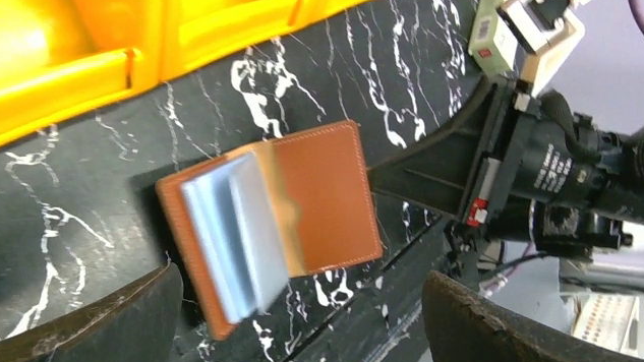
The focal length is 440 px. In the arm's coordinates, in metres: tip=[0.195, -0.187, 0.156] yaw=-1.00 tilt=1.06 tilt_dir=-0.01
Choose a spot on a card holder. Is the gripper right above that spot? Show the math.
Card holder: pixel (313, 195)
Where the gripper would land: (124, 237)
Gap right in the image ≈ 0.121 m
Gap up in the image ≈ 0.024 m
Image right, in the arm's axes = (cos(yaw), sin(yaw)) = (cos(-1.00), sin(-1.00)) = (0.540, -0.841)
Image up, in the arm's axes = (-sin(yaw), cos(yaw)) = (0.841, 0.540)
Move = gap right * image right + gap up * image up = 0.121 * (0.540, -0.841) + 0.024 * (0.841, 0.540) = (0.086, -0.089) m
Goal = tip + move = (0.195, -0.187) + (0.086, -0.089) = (0.281, -0.276) m
Distance to move = sqrt(0.086^2 + (-0.089)^2) = 0.124 m
Lined up (within 0.02 m)? 0.124 >= 0.02, so no
